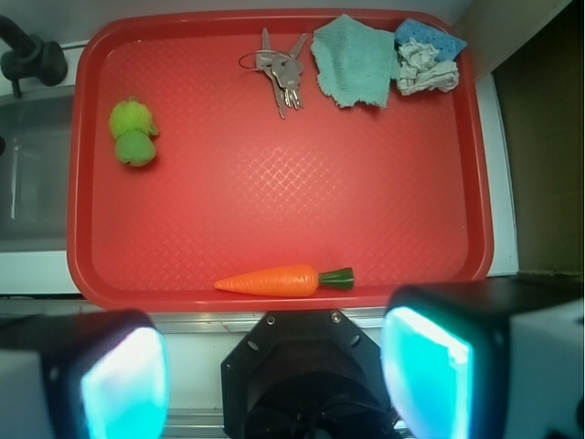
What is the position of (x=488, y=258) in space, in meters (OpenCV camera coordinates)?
(0.200, 0.033, 0.275)

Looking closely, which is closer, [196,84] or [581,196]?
[581,196]

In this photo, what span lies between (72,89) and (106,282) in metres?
0.20

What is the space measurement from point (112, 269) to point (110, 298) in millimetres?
28

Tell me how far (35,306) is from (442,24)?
1.648ft

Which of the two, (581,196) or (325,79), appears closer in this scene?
(581,196)

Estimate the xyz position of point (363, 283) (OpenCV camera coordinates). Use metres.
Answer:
(0.080, 0.055, 0.280)

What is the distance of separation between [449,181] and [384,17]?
0.18 metres

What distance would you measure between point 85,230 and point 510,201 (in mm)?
421

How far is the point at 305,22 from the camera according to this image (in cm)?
29.8

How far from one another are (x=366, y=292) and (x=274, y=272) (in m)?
0.09

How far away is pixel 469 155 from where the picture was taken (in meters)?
0.29

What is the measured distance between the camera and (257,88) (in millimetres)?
299

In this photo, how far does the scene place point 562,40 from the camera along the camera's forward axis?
214 millimetres

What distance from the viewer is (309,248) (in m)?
0.28

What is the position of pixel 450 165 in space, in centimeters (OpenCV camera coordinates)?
(17.2, -5.9, 29.4)

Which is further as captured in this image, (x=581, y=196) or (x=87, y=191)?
(x=87, y=191)

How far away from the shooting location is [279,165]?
291mm

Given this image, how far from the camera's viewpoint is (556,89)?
0.23 m

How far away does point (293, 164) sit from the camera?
0.29 m

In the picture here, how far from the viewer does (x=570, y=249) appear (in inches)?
9.17
